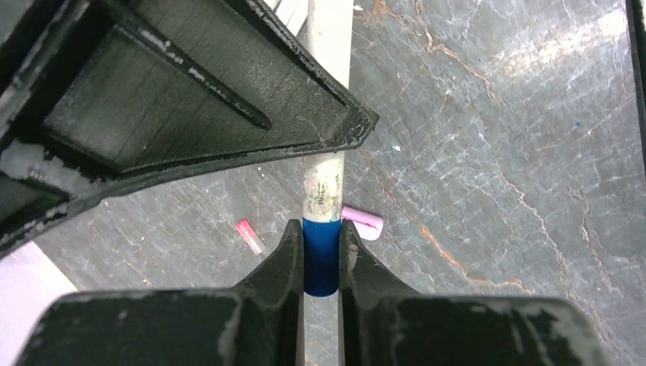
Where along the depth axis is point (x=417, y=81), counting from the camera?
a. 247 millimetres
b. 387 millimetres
a. 247 millimetres
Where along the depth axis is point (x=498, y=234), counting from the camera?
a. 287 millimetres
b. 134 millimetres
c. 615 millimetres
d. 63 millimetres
a. 287 millimetres
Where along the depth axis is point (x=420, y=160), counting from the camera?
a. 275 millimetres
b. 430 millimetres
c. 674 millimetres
a. 275 millimetres
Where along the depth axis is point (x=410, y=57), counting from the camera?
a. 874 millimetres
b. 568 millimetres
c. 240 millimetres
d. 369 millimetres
c. 240 millimetres
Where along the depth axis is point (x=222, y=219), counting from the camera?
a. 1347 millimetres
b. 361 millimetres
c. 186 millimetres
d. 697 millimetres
b. 361 millimetres
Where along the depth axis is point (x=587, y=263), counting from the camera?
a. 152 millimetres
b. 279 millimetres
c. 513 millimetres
b. 279 millimetres
